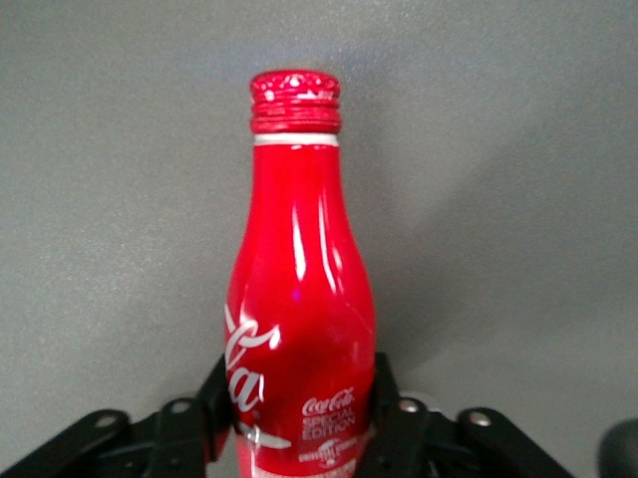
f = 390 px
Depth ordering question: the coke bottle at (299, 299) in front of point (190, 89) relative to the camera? yes
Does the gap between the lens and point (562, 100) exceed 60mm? yes
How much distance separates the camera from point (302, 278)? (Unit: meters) around 0.110m
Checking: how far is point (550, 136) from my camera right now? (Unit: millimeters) around 145mm
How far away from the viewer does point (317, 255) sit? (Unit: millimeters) around 111mm
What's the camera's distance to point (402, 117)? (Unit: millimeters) around 144mm
